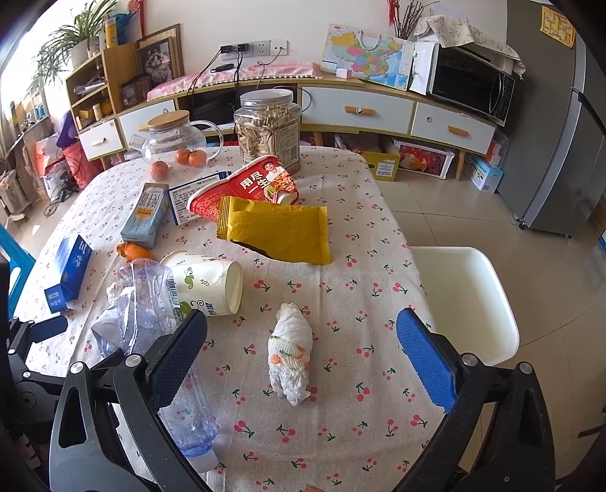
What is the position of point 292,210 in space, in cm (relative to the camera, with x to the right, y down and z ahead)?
(-1.2, -4.2, 27.0)

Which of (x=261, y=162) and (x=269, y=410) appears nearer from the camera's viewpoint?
(x=269, y=410)

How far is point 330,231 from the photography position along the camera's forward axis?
1.010ft

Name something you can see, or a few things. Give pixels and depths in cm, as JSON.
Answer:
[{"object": "table", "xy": [340, 436], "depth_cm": 14.6}, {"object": "rolled tissue", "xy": [289, 359], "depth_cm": 17.2}]

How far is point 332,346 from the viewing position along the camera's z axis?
20.5cm

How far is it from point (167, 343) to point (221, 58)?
1.291m

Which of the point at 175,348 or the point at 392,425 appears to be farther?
the point at 392,425

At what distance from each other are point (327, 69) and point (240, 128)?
2.765 ft

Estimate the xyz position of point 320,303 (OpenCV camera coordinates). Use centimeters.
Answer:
(1.8, 5.9, 23.7)

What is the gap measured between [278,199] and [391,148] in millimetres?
945

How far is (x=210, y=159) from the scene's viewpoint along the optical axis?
0.414 meters

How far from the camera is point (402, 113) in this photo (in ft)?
2.652

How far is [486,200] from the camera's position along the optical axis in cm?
94.0

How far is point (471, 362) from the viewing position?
6.0 cm

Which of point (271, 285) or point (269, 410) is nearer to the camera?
point (269, 410)

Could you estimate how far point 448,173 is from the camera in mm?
1049

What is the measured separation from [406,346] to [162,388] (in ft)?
0.342

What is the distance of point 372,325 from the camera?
0.223 meters
